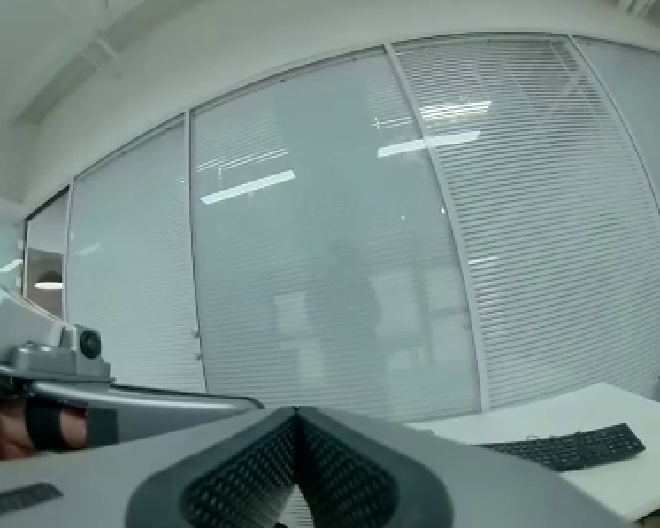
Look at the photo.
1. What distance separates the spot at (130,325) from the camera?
108 cm
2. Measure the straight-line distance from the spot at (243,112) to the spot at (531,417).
164 cm
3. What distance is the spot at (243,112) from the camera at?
114 cm
